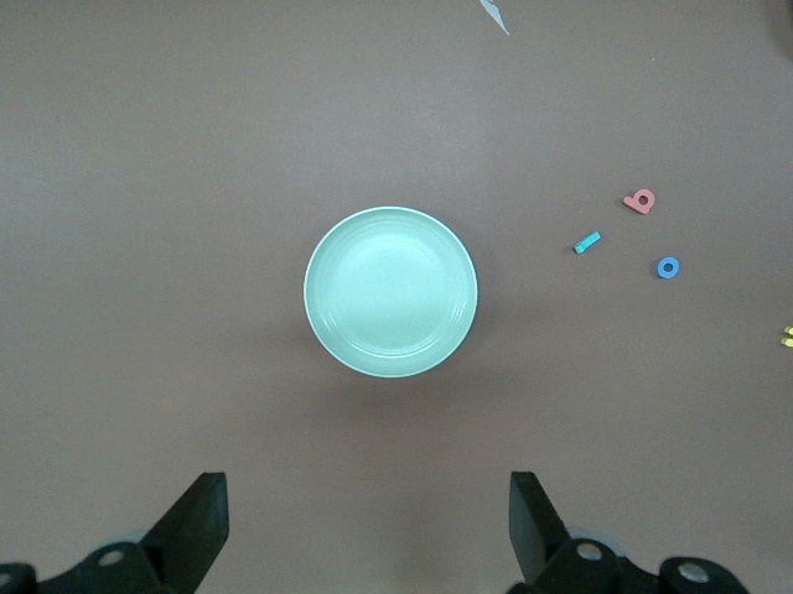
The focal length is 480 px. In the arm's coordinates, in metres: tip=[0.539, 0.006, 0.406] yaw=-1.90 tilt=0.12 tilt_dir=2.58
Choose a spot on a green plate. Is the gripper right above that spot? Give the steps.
Green plate: at (389, 290)
Spot straight below the gripper: (401, 283)
Offset right in the image ≈ -0.014 m
Offset up in the image ≈ -0.007 m
Image right, in the arm's axes = (cos(yaw), sin(yaw)) = (cos(-1.90), sin(-1.90)) = (-0.323, -0.946)
Image up, in the arm's axes = (-sin(yaw), cos(yaw)) = (0.946, -0.323)
Move = offset right × image right + offset up × image up = -0.014 × (-0.323, -0.946) + (-0.007) × (0.946, -0.323) = (-0.002, 0.016) m
Goal = tip + move = (0.539, 0.006) + (-0.002, 0.016) = (0.537, 0.022) m
Length of the move = √((-0.002)² + 0.016²) = 0.016 m
Lined up (within 0.02 m)? 0.016 < 0.02, so yes
